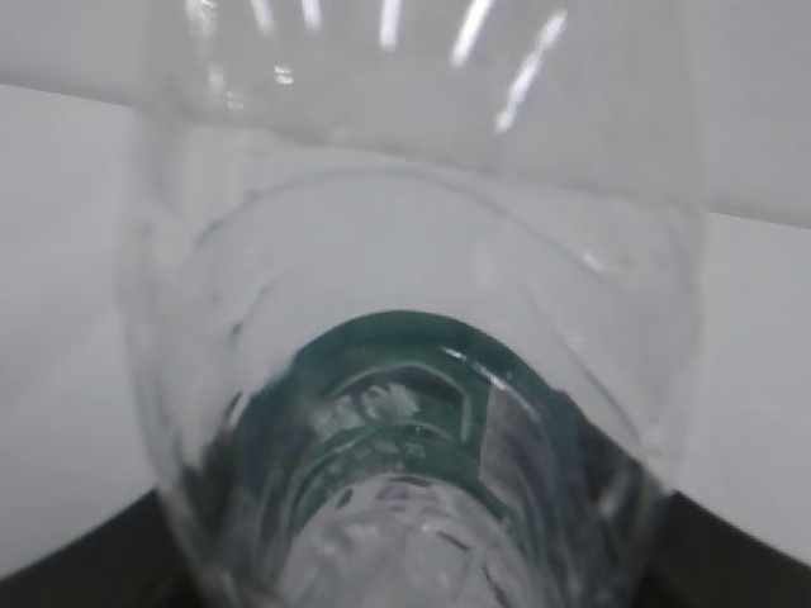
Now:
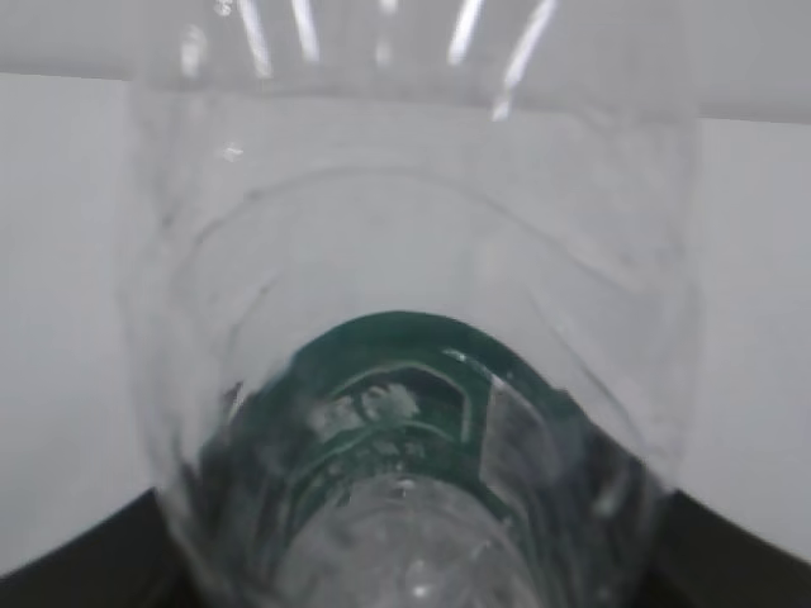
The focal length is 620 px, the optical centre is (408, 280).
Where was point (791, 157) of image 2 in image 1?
[736, 249]
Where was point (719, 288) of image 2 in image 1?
[661, 345]
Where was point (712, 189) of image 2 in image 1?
[670, 269]
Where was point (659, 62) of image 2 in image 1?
[643, 159]
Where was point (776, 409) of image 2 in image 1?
[687, 435]
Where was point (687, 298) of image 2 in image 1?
[638, 350]
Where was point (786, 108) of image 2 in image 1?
[742, 206]
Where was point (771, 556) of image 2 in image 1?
on the gripper
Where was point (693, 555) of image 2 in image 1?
on the gripper
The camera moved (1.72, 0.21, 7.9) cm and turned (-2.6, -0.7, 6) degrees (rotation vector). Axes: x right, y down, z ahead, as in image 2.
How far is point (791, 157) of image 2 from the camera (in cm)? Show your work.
Same point in image 1: (736, 249)
Lens distortion: small
Corrected for the turn = (736, 249) rotated by (2.6, 0.7, -6) degrees = (741, 186)
Shift in x = 741 - 791 = -50 px
Pixels from centre = 741 - 408 = 333 px
Depth = (focal length * move right - pixels from centre * move ahead) / shift = (620 * 1.72 - 333 * 7.9) / (-50) = (1066.4 - 2630.7) / (-50) = -1564.3 / (-50) = 31.3 cm
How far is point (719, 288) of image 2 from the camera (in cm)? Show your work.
Same point in image 1: (661, 345)
Lens distortion: small
Corrected for the turn = (661, 345) rotated by (2.6, 0.7, -6) degrees = (673, 290)
Shift in x = 673 - 719 = -46 px
Pixels from centre = 673 - 408 = 265 px
Depth = (focal length * move right - pixels from centre * move ahead) / shift = (620 * 1.72 - 265 * 7.9) / (-46) = (1066.4 - 2093.5) / (-46) = -1027.1 / (-46) = 22.3 cm
